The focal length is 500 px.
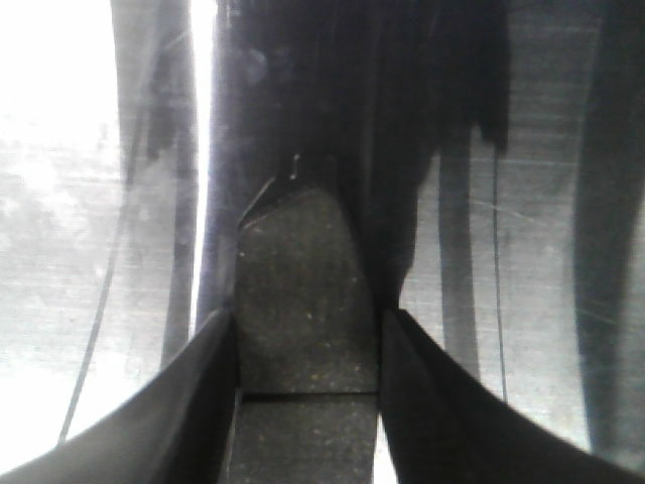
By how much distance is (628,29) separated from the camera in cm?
12.2

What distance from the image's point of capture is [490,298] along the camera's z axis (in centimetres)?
12.9

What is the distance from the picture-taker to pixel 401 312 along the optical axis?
116 mm

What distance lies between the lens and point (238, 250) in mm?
114

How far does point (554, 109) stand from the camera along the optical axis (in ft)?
0.41

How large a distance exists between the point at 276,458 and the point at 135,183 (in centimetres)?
7.5

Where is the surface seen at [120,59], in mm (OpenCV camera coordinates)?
(-47, -39, 123)

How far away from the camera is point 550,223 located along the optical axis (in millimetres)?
127

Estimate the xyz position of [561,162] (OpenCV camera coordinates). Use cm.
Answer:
(6.3, -1.4, 12.6)

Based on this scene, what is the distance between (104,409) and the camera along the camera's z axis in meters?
0.14

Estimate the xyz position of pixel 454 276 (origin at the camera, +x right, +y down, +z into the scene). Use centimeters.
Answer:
(3.7, 1.5, 12.9)

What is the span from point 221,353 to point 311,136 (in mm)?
57

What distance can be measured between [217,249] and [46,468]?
72 millimetres

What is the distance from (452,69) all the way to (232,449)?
0.10 metres

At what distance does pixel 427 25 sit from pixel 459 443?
0.09 m

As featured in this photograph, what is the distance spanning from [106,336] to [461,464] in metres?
0.10

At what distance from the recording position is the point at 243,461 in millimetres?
118

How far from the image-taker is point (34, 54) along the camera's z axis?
4.86 inches
